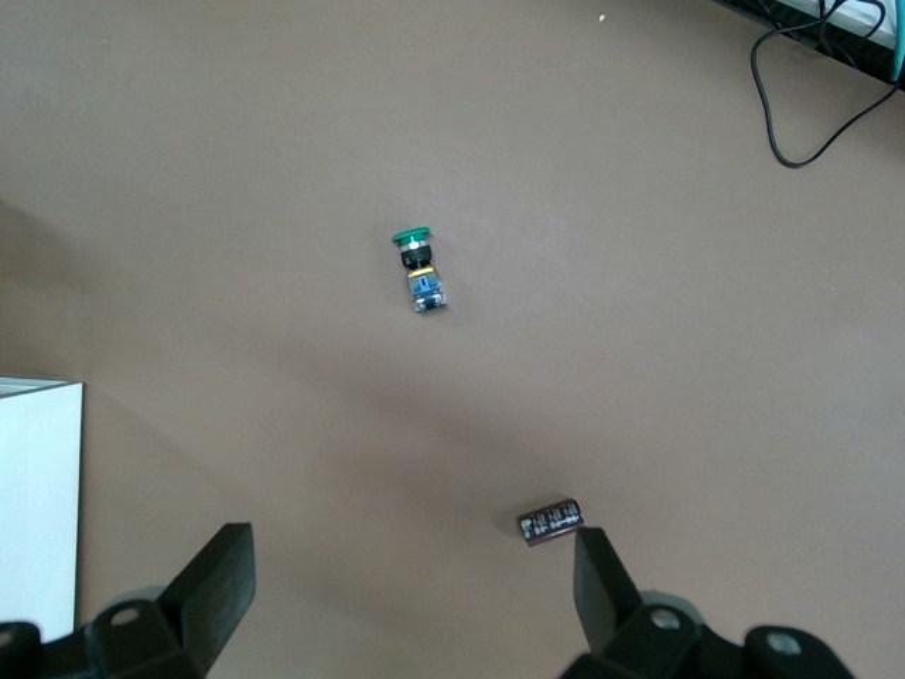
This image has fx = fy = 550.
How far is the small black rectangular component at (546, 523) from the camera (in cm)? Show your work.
Real size: about 6.1 cm
Edges: (522, 532), (579, 512)
Size in the image = sqrt((579 - 522)^2 + (532 - 512)^2) = 60 px
Distance from the camera = focal length * real size / size in the image = 550 * 6.1 / 60 = 55.9 cm
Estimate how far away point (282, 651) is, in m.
0.584
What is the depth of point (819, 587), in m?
0.565
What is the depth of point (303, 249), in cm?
55.0
